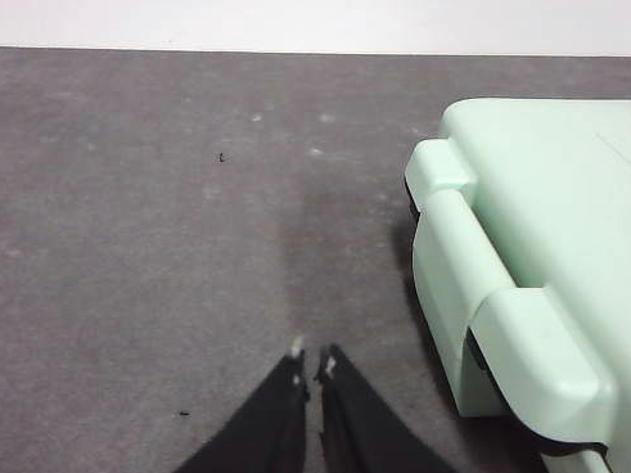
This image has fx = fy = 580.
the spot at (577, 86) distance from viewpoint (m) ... 0.62
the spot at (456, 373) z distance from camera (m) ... 0.24
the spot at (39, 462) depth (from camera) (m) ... 0.23
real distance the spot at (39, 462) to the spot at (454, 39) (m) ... 0.63
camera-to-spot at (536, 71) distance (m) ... 0.66
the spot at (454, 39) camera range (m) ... 0.69
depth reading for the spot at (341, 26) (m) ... 0.67
